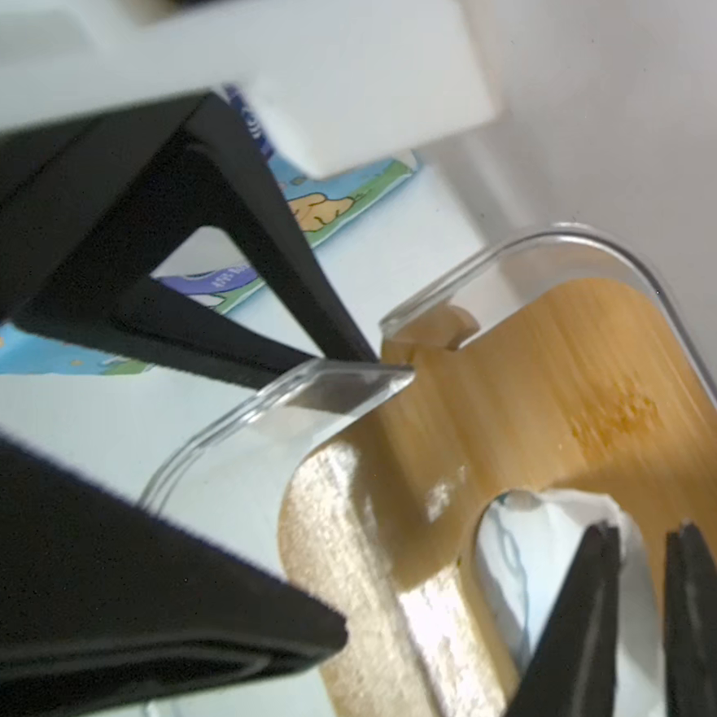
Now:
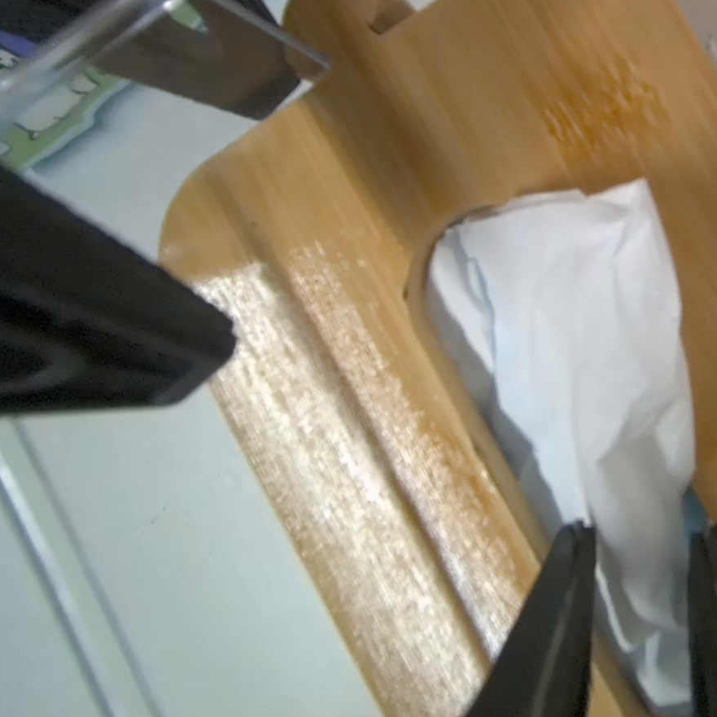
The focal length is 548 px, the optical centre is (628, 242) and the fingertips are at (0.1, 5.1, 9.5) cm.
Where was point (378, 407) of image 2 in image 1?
[439, 662]
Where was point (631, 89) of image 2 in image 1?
[635, 402]
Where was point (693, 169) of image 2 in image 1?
[681, 465]
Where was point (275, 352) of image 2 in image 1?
[365, 612]
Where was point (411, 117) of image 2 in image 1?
[476, 413]
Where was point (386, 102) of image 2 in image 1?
[452, 402]
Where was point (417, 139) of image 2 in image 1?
[473, 433]
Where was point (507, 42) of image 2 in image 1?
[543, 363]
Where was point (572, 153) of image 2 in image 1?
[590, 451]
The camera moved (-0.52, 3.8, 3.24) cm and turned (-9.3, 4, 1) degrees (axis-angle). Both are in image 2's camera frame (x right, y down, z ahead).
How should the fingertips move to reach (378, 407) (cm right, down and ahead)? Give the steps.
Same point in image 1: (439, 662)
Lens distortion: small, but non-square pixels can throw off triangulation
Estimated depth ≈ 9.7 cm
Right of the camera ≈ -4.4 cm
Down from the camera ≈ 2.7 cm
From the fingertips = (right, down, depth) − fingertips = (-4.4, 2.7, 9.7) − (0.1, 5.1, 9.5) = (-4.5, -2.4, 0.2) cm
Between the fingers? no
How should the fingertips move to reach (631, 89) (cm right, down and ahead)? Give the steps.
Same point in image 1: (635, 402)
Lens distortion: small, but non-square pixels can throw off triangulation
Estimated depth ≈ 10.2 cm
Right of the camera ≈ 0.0 cm
Down from the camera ≈ -2.7 cm
From the fingertips = (right, down, depth) − fingertips = (0.0, -2.7, 10.2) − (0.1, 5.1, 9.5) = (-0.1, -7.8, 0.7) cm
Between the fingers? no
